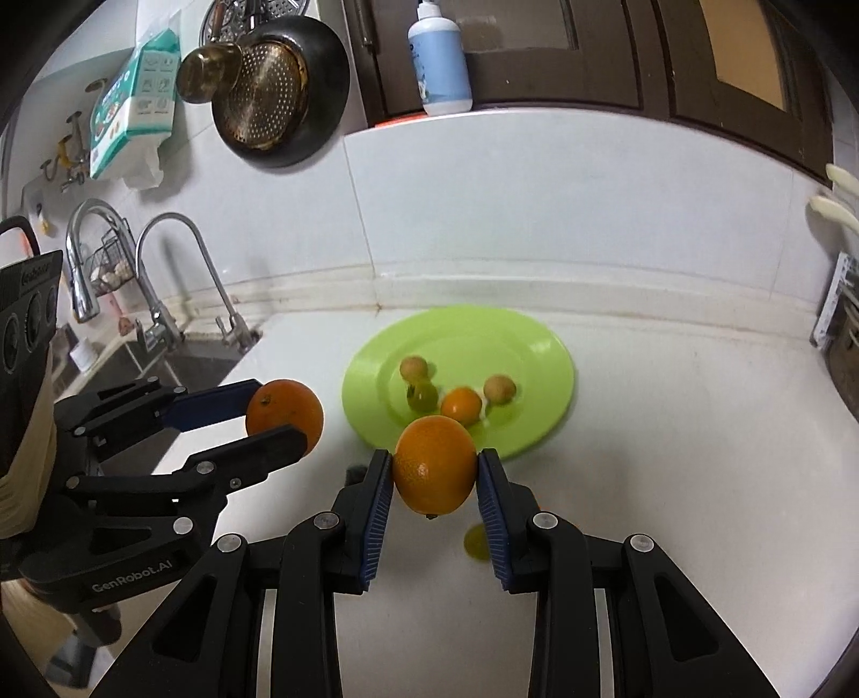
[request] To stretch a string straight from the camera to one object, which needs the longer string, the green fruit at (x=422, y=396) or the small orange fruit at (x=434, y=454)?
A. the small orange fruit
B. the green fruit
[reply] B
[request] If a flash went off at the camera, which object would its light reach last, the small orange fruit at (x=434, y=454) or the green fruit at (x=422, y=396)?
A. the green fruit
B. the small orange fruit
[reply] A
